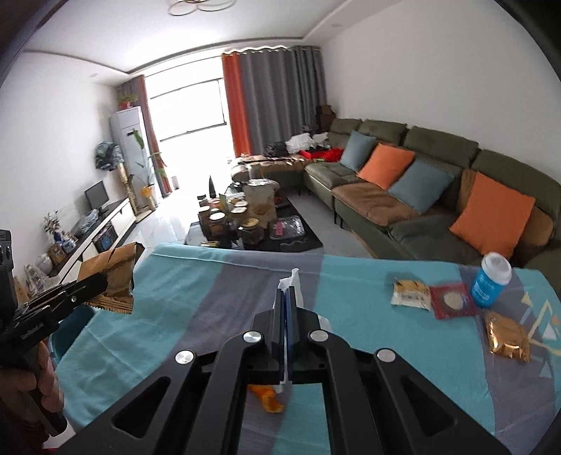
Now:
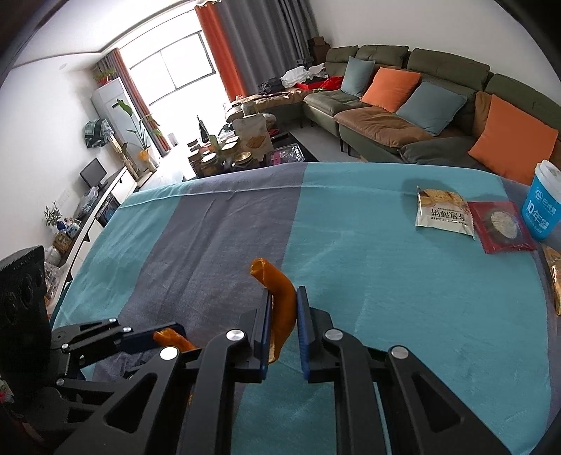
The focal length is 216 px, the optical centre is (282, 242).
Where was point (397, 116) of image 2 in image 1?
[389, 193]
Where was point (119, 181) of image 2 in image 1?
[120, 211]
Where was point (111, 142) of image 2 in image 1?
[119, 170]
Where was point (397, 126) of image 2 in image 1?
[388, 205]
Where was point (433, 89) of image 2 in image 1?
[424, 169]
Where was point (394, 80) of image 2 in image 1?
[390, 158]
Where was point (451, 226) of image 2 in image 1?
[414, 304]
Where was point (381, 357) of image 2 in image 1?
on the gripper
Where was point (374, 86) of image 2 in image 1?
[371, 163]
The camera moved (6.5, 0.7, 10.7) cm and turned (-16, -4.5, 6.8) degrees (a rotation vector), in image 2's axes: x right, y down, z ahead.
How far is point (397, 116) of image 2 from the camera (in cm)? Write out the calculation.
Match in image 1: (389, 193)
Lens distortion: too large to triangulate
Depth by eye ≈ 107.3 cm
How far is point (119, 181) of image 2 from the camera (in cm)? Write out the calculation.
Match in image 1: (120, 211)
Lens distortion: too large to triangulate
Depth by eye ≈ 205.4 cm
